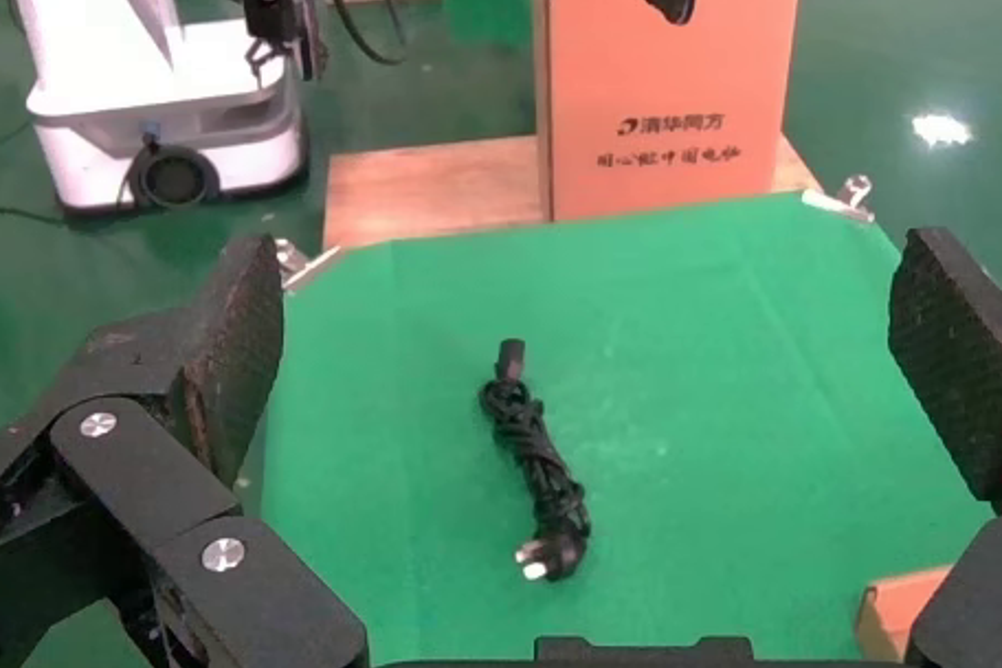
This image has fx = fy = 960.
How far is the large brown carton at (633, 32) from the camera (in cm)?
151.7
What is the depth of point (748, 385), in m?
0.78
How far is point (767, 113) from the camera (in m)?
1.61
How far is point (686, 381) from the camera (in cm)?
78.9
